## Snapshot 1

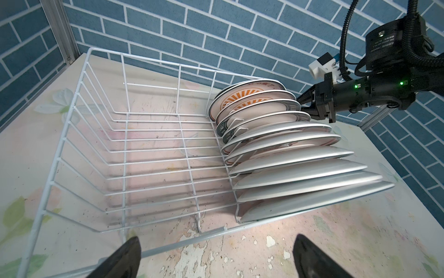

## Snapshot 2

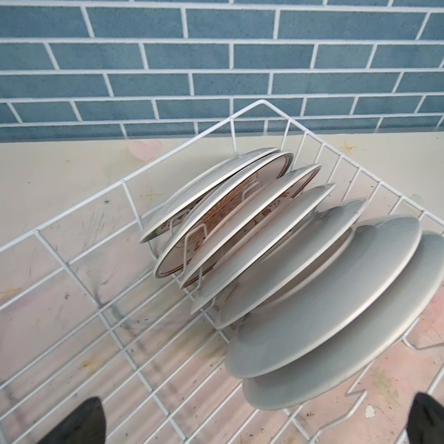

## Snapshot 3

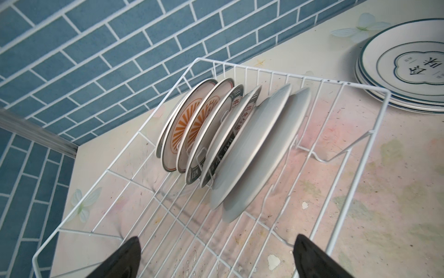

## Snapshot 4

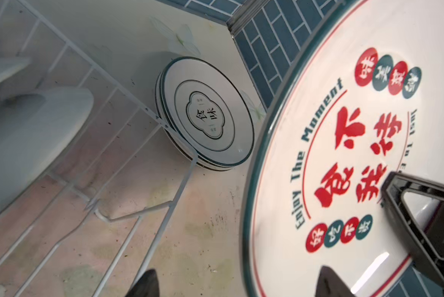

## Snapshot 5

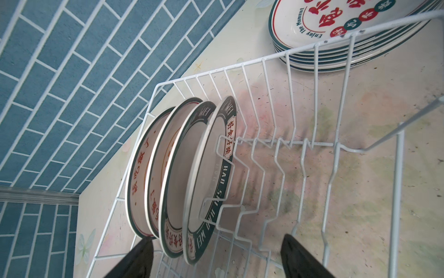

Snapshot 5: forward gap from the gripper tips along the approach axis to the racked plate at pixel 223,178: 0.15 meters
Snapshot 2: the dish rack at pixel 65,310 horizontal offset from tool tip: 0.21 meters to the left
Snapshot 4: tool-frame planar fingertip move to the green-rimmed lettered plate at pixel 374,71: 0.07 meters to the right, 0.05 meters up
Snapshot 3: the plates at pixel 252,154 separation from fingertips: 0.08 meters
